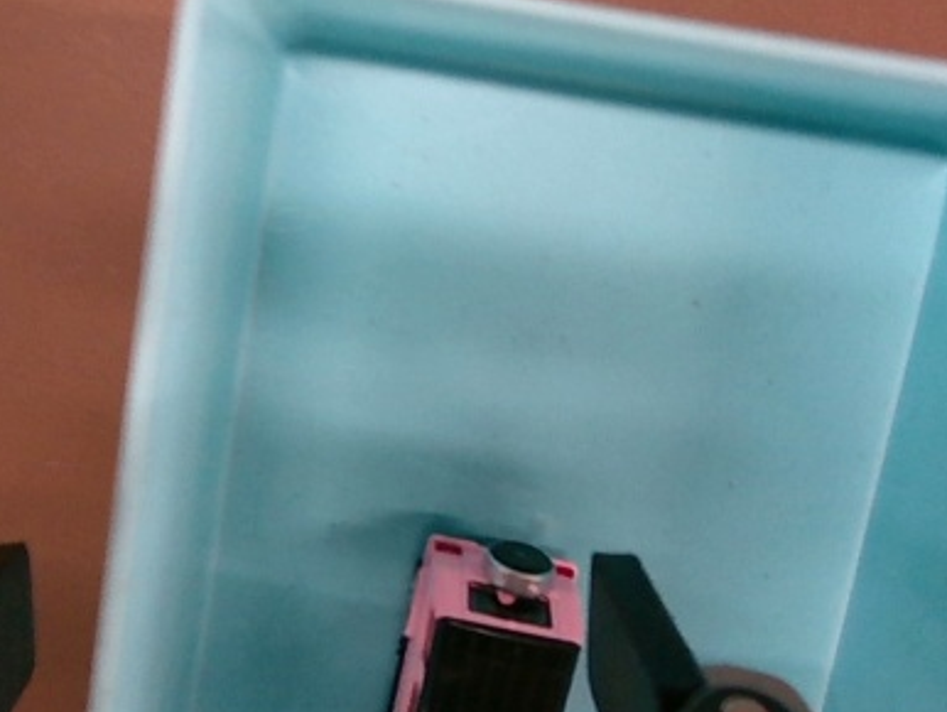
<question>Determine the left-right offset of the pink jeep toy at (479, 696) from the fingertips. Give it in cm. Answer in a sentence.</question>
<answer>Lining my fingers up with the pink jeep toy at (479, 696) takes a sideways move of 4.0 cm right.</answer>
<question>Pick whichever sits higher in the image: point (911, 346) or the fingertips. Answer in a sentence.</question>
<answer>In the image, point (911, 346) appears higher than the fingertips.</answer>
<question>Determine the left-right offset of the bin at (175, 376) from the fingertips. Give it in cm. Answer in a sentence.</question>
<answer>Lining my fingers up with the bin at (175, 376) takes a sideways move of 4.0 cm left.</answer>
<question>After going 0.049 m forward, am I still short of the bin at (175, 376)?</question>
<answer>yes</answer>
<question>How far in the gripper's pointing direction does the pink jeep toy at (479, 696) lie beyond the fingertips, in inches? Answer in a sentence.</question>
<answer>Looking down the gripper's axis, the fingertips are behind the pink jeep toy at (479, 696) by 3.8 in.</answer>
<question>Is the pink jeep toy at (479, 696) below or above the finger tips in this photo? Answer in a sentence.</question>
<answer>The pink jeep toy at (479, 696) appears below the finger tips in the photo.</answer>
